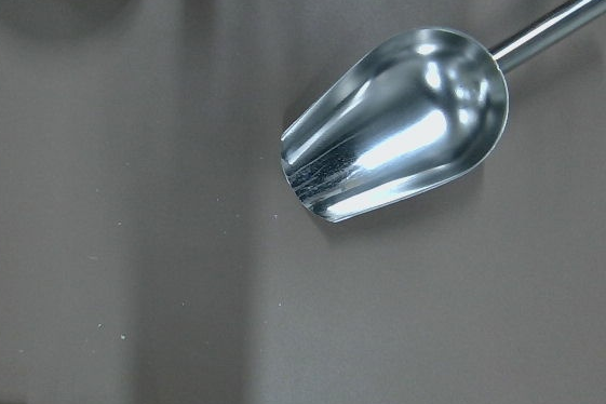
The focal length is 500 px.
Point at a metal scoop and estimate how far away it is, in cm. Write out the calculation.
Position in the image: (415, 115)
Edges: (425, 28), (480, 162)
Apparent span = √((480 − 425)² + (162 − 28)²) = 145 px
True span ≈ 8.9 cm
Distance from the camera = focal length × true span / apparent span = 500 × 8.9 / 145 = 30.7 cm
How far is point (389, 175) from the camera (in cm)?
32.3
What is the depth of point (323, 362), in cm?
34.9
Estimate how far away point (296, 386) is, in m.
0.351
